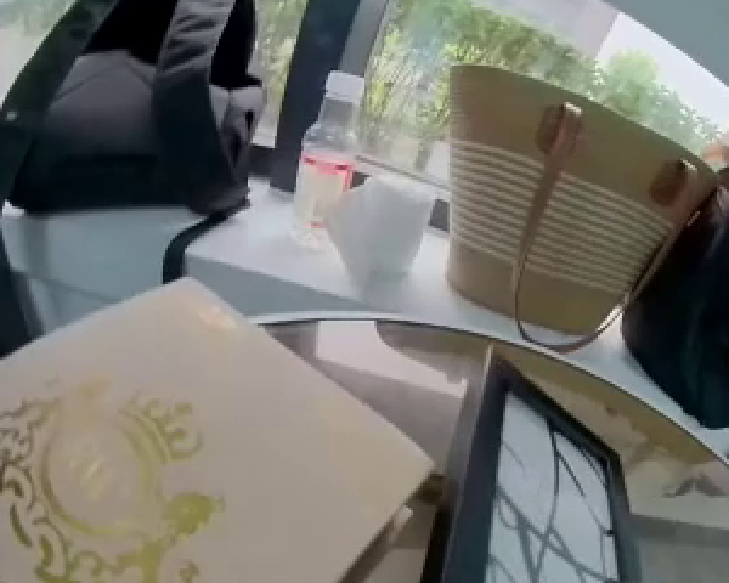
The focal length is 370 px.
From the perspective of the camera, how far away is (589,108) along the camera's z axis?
1.070 ft

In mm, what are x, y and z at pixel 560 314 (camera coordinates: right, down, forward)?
(235, 18, 414)

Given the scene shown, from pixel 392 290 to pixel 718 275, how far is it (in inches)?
14.14

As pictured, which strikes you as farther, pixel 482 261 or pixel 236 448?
pixel 482 261

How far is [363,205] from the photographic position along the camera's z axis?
0.43 metres

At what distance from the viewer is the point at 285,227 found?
517 mm

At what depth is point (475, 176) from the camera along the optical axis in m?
0.40

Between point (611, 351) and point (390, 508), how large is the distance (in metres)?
0.47

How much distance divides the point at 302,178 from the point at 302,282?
129 millimetres

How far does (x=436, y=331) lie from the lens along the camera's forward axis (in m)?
0.27

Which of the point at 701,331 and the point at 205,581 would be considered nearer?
the point at 205,581

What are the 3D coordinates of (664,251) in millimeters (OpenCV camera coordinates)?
(331, -72, 342)

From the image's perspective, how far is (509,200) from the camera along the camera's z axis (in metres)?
0.38

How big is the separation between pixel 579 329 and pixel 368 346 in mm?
327

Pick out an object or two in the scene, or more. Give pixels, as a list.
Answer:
- woven tote (557, 207)

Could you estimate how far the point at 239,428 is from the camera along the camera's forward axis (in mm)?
114

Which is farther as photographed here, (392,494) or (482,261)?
(482,261)

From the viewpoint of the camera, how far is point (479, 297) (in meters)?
0.44
